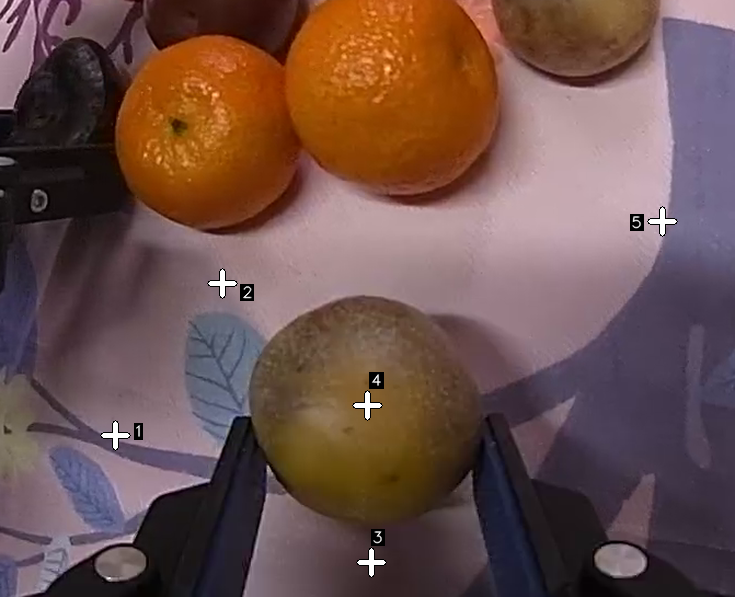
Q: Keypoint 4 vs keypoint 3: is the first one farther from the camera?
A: No.
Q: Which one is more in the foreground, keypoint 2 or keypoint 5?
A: Keypoint 5.
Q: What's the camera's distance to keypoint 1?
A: 162 millimetres.
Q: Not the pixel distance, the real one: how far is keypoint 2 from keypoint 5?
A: 105 millimetres.
